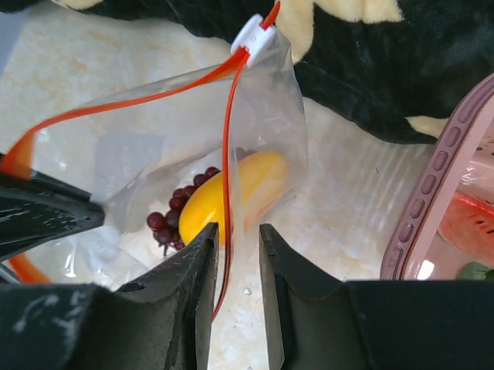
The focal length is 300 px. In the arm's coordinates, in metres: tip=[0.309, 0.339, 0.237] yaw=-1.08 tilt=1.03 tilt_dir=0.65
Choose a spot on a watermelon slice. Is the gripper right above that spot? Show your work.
Watermelon slice: pixel (467, 223)
Where the gripper would land: (287, 229)
Error right in the picture ≈ 0.162 m
Error up in the picture ≈ 0.005 m
Picture right, in the arm's axes = (cos(yaw), sin(yaw)) = (cos(-1.08), sin(-1.08)) = (0.471, -0.882)
Picture up, in the arm's axes = (-sin(yaw), cos(yaw)) = (0.882, 0.471)
Move = error right * picture right + error up * picture up = 0.162 * (0.471, -0.882) + 0.005 * (0.882, 0.471) = (0.081, -0.141) m
Goal = tip + move = (0.309, 0.339) + (0.081, -0.141) = (0.390, 0.198) m
Length of the move = sqrt(0.081^2 + (-0.141)^2) = 0.163 m
Lined up (within 0.02 m)? 0.163 >= 0.02, so no
